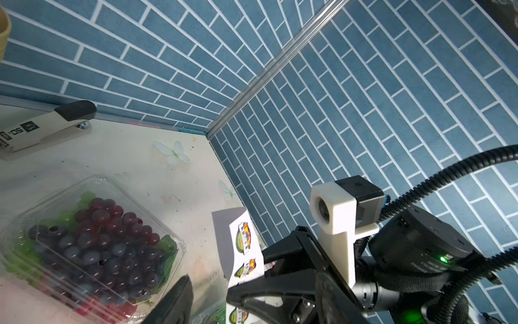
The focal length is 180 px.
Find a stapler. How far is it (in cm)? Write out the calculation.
Pixel: (63, 124)
Opposite edges: (41, 114), (52, 145)
Size in pixels = √((52 − 41)² + (145 − 114)²) = 33 px
Physical size ≈ 5.3 cm
Depth = focal length × physical size ÷ size in pixels = 180 × 5.3 ÷ 33 = 28.9 cm
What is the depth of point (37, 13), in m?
0.26
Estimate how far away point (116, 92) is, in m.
0.43
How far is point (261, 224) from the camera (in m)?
0.76
